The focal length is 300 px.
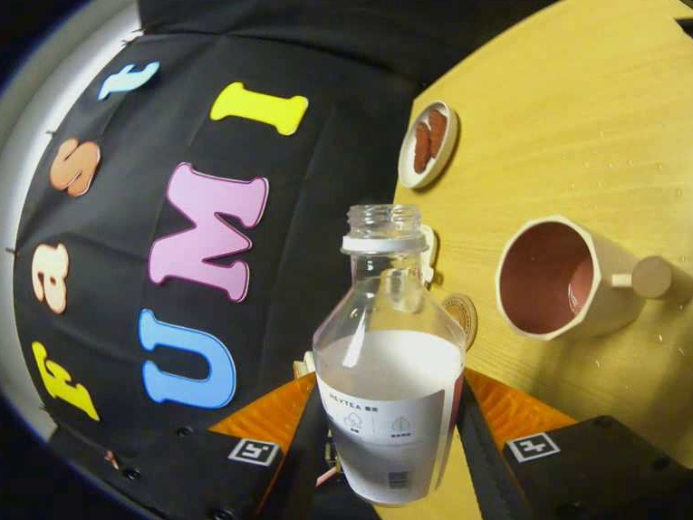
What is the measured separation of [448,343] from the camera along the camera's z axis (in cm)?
10.1

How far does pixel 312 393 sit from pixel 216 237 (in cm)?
70.1

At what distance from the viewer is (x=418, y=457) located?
0.098 m

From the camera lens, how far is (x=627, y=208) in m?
0.170

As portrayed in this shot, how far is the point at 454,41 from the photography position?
0.677 metres

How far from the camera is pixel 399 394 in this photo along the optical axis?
3.61 inches

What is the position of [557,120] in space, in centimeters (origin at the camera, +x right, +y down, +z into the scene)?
(25.6, -20.3, 26.3)

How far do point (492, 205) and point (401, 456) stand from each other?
0.376m

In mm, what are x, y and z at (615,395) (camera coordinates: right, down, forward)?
(209, 133, 139)

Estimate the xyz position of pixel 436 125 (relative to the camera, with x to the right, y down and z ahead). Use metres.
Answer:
(0.182, -0.332, 0.554)

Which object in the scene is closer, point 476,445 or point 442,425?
point 476,445

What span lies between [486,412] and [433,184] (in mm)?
525

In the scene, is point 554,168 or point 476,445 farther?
point 554,168

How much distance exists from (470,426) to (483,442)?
0.016 m

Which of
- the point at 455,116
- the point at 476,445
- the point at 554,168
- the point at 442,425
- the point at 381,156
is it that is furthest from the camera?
the point at 381,156

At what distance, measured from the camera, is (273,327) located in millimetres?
735

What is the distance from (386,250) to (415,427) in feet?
0.254

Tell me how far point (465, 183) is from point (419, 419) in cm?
44.2

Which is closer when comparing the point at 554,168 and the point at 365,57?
the point at 554,168

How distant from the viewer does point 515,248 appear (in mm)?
181

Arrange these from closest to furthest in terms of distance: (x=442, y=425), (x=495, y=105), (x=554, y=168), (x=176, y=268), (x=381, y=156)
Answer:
(x=442, y=425) < (x=554, y=168) < (x=495, y=105) < (x=176, y=268) < (x=381, y=156)

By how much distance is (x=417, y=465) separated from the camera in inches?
3.91

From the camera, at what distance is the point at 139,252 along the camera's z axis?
0.684 metres
